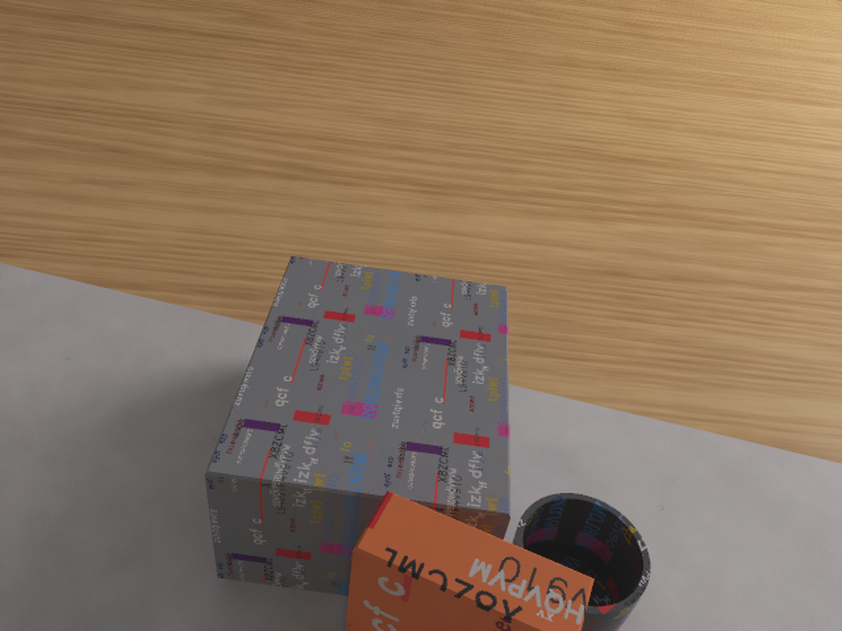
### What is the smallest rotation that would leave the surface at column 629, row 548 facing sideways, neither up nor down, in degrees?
Roughly 1°.

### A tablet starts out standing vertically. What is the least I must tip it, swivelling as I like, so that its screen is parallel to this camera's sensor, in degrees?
Roughly 39°.

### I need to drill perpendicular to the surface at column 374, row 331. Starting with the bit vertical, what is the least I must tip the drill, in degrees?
Roughly 0°.

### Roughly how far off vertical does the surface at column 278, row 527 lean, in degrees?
Roughly 0°.

